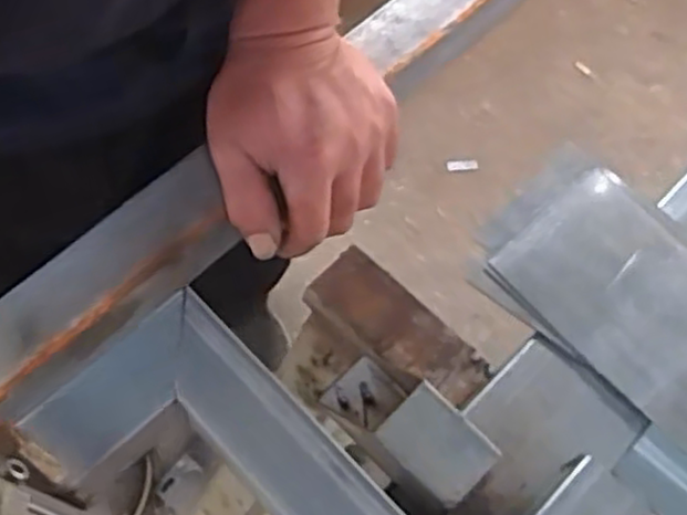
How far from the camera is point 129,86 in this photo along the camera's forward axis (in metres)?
0.50

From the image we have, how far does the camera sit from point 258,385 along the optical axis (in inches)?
14.98

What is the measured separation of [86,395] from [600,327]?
10.99 inches

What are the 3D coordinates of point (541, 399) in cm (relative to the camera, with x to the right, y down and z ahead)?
(10.8, 7.8, 46.1)

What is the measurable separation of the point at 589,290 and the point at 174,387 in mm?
242

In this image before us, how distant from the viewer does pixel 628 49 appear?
5.397ft

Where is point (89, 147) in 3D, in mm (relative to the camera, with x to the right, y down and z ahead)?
(-173, -75, 548)

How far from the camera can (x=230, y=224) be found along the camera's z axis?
45.4 centimetres

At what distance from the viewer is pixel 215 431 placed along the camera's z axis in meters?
0.37

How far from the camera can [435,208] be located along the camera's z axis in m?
1.42

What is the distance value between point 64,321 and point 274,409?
4.84 inches

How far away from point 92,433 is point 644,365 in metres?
0.30

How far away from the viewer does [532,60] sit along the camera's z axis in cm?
157.7

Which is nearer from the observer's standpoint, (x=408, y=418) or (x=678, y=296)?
(x=408, y=418)

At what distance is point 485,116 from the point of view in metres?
1.51

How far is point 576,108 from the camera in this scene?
5.108ft

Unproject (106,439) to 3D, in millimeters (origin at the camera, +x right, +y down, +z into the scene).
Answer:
(-105, 80, 358)

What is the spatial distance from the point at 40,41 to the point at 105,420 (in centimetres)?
16.6

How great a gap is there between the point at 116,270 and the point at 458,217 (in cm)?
103.7
